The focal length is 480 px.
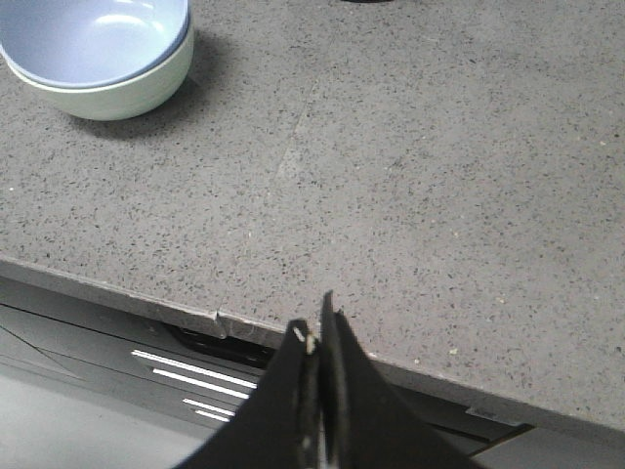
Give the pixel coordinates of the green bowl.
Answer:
(127, 91)

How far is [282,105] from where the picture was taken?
376mm

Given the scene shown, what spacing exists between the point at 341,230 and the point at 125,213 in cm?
14.7

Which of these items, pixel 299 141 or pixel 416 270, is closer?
pixel 416 270

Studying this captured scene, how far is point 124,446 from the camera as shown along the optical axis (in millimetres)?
950

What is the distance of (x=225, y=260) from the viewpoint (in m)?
0.305

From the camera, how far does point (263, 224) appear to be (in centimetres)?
31.8

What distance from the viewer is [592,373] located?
260 mm

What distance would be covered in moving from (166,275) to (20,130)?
0.602 ft

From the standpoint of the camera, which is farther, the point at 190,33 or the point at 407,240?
the point at 190,33

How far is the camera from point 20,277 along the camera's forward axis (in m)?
0.322

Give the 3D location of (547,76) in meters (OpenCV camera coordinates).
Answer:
(0.184, -0.117, 0.383)

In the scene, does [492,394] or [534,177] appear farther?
[534,177]

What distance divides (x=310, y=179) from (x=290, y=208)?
0.028 m

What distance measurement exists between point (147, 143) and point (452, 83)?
0.241 metres

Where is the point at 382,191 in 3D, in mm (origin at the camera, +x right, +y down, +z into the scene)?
(46, -22, 329)

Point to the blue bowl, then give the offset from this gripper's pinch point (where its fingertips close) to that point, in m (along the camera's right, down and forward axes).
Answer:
(92, 37), offset (-0.179, -0.181, 0.267)

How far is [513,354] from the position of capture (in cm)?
26.7

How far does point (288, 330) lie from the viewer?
108 millimetres
